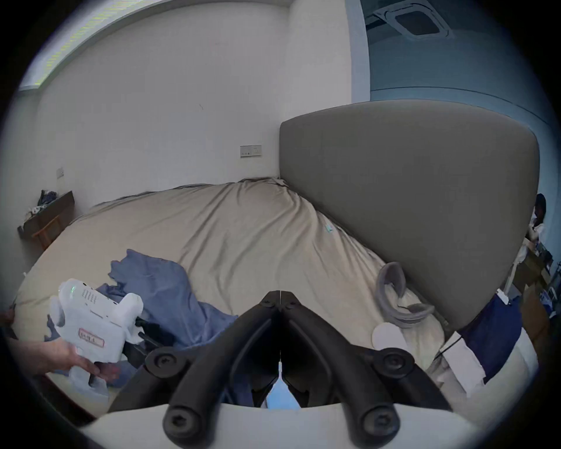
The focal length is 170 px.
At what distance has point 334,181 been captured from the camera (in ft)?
2.156

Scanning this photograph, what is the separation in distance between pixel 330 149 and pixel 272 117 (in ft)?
2.780

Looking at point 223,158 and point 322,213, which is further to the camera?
point 223,158

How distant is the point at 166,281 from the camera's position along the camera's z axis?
1.219ft

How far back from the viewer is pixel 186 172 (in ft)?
3.933

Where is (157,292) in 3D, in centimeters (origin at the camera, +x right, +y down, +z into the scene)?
(-32.5, 17.8, 34.0)

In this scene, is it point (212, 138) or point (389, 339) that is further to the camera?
point (212, 138)

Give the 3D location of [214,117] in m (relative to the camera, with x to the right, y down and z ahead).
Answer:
(-0.514, -0.840, 1.067)

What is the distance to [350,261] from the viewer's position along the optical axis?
48.0 cm

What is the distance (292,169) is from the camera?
1.096m

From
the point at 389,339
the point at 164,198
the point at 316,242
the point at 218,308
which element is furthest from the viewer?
the point at 164,198

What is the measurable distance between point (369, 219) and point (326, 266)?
21.4cm

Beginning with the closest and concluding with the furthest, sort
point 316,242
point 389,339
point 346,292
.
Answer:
point 389,339 < point 346,292 < point 316,242

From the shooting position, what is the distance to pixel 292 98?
3.404 feet

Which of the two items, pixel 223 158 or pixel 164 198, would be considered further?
pixel 223 158

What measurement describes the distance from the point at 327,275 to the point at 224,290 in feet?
0.907

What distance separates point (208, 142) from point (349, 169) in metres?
1.117

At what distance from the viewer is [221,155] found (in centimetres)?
123.3

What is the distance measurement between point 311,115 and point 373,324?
35.09 inches

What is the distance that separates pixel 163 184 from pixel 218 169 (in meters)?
0.514

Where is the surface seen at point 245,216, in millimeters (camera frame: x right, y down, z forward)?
(-164, -41, 762)

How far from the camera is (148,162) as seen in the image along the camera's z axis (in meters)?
1.037

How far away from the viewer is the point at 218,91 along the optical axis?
0.966 m
